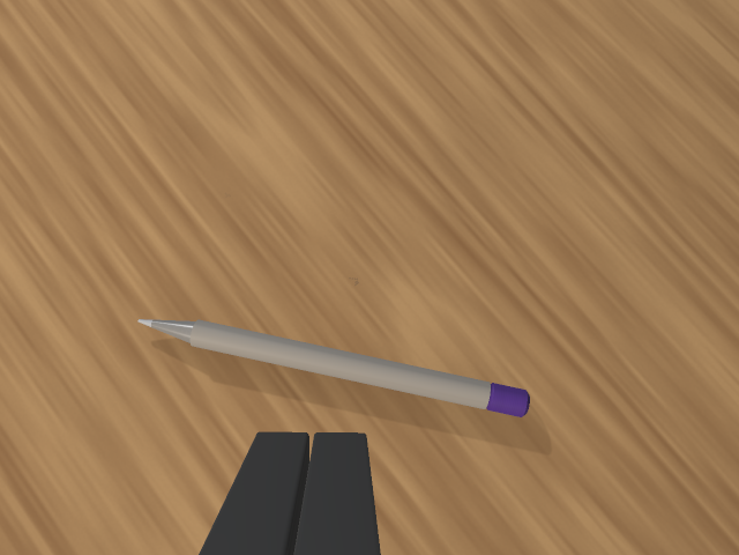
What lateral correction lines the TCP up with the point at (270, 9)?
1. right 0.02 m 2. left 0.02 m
2

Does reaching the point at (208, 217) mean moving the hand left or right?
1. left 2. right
1

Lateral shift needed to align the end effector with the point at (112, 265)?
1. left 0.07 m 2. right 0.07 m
1

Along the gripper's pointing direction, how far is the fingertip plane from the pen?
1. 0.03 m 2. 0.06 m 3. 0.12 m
2

